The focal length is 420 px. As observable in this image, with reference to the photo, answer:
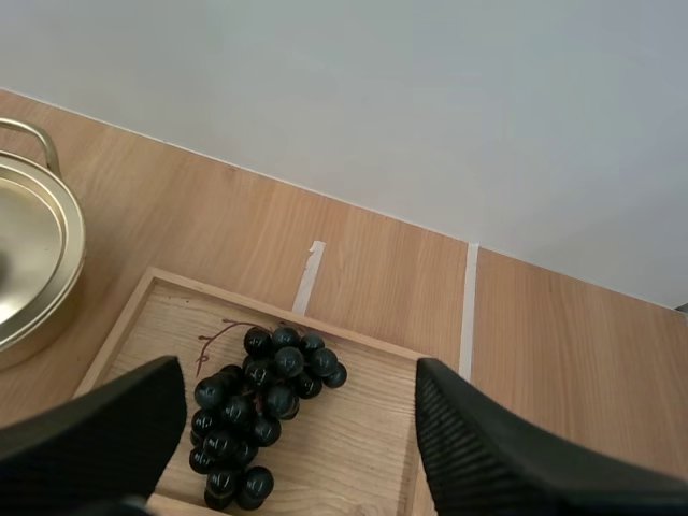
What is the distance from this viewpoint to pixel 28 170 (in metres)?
0.309

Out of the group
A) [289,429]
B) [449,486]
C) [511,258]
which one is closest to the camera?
[449,486]

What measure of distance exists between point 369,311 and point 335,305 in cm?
3.3

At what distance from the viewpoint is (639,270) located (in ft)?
1.455

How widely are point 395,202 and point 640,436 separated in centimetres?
33.1

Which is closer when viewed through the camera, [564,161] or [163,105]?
[564,161]

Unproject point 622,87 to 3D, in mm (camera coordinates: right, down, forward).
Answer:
(192, -121, 286)

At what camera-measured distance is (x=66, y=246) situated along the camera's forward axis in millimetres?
289

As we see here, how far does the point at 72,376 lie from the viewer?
316 mm

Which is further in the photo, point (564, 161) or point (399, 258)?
point (399, 258)

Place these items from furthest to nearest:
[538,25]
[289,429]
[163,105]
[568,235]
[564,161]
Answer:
[568,235] > [163,105] > [564,161] > [289,429] > [538,25]

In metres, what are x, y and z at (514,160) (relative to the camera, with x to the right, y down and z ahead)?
(0.145, -0.088, 0.360)

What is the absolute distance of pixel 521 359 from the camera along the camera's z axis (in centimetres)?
41.0

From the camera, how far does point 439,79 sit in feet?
1.021

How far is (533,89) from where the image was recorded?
0.988ft

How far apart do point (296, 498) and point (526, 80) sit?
13.64 inches

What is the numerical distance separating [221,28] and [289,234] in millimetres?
188

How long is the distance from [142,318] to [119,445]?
0.283 meters

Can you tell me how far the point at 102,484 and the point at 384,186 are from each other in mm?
375

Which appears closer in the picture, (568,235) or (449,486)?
(449,486)

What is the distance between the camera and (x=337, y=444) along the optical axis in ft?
1.074

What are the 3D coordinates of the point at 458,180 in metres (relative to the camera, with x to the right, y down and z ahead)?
(0.106, -0.078, 0.394)

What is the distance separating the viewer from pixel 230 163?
447 millimetres
